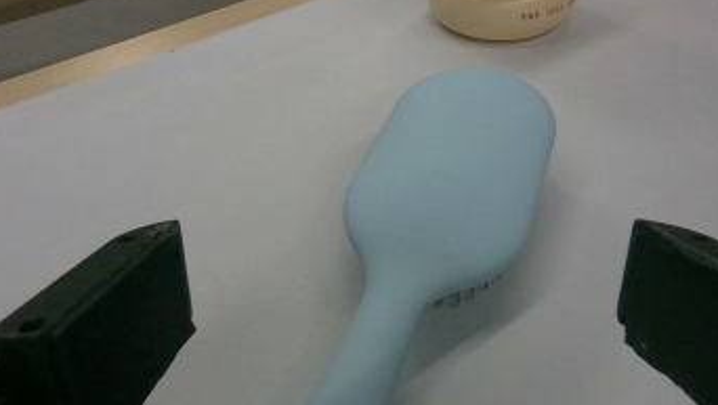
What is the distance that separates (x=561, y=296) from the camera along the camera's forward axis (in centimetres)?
18.0

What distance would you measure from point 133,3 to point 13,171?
2134 mm

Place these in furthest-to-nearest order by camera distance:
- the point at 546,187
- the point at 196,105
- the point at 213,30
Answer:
the point at 213,30, the point at 196,105, the point at 546,187

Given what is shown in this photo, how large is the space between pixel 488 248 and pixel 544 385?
5.1cm

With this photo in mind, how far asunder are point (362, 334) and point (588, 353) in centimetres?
8.4

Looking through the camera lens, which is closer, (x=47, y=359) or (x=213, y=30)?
(x=47, y=359)

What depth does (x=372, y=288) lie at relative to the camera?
0.159m

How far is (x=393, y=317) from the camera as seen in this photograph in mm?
153

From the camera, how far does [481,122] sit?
0.635ft

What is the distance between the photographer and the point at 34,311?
0.062 m

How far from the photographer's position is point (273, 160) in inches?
9.99

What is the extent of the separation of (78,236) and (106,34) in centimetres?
217.9

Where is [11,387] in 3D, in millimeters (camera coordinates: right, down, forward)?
(-43, 23, 57)

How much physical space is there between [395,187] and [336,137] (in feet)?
0.316

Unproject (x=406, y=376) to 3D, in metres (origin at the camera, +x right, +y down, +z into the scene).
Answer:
(0.017, 0.063, 0.163)

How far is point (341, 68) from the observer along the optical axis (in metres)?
0.318

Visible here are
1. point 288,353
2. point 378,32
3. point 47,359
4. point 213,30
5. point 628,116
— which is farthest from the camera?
point 213,30

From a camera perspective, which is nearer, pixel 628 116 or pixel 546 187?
pixel 546 187

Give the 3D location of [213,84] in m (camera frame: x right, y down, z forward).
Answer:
(-0.101, -0.081, 0.317)

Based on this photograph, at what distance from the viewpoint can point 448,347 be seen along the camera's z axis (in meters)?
0.169

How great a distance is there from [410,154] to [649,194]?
4.79 inches

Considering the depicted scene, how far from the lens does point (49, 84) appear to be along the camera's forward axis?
14.87 inches

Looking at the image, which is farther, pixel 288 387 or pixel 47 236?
pixel 47 236
